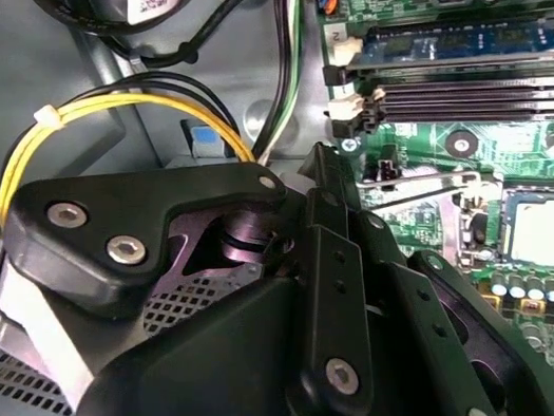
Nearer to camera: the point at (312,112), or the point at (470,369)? Pretty sure it's the point at (470,369).
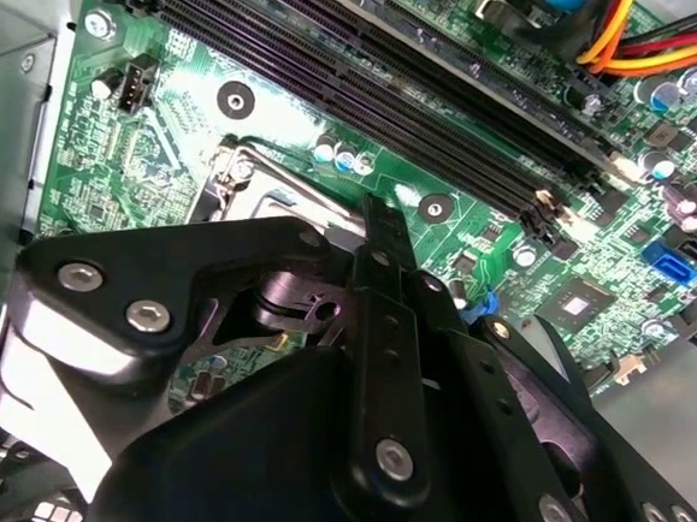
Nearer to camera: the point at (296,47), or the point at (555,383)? Pretty sure it's the point at (555,383).
